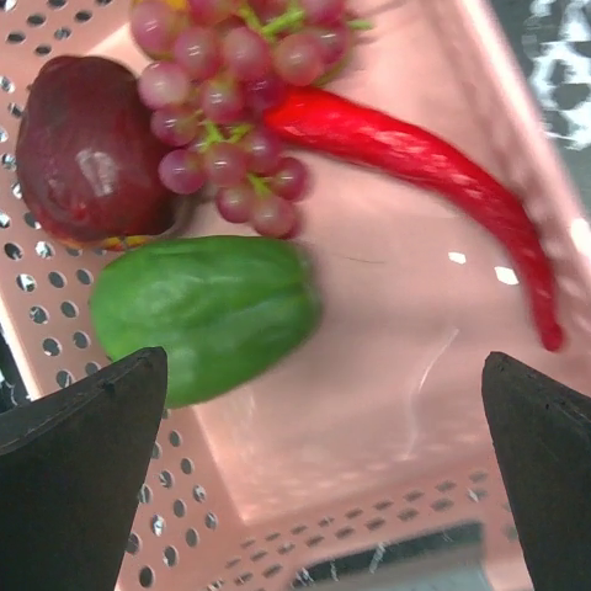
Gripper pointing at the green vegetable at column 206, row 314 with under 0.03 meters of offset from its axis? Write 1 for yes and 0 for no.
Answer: 0
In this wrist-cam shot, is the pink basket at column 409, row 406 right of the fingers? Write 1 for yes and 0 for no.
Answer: 1
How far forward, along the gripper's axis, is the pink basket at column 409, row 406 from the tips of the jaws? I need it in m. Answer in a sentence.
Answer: Along the tool axis, the pink basket at column 409, row 406 sits beyond the tool tip by 0.037 meters.
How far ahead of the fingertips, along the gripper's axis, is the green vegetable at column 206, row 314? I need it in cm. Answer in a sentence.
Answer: Only counting the approach direction, the green vegetable at column 206, row 314 is forward of the fingertip plane by 4.4 centimeters.
